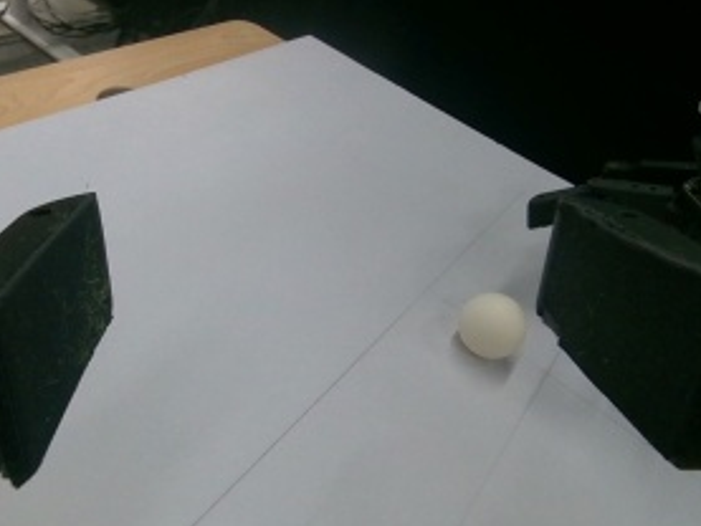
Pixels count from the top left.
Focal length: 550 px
Q1. Is pixel (360, 458) nearer the camera than the ball at (492, 324), or is it the reverse?
A1. Pixel (360, 458)

Q2. How far does pixel (178, 443) lie from the point of view of this shot?
A2. 10.0 in

Q3. Please verify whether the lens is less than 24 in from pixel (325, 302).
A3. Yes

Q4. Please tell me the depth of pixel (148, 340) as seen from the camera.
A4. 11.4 in

Q5. Pixel (517, 471) closer than 24 in to the lens?
A5. Yes

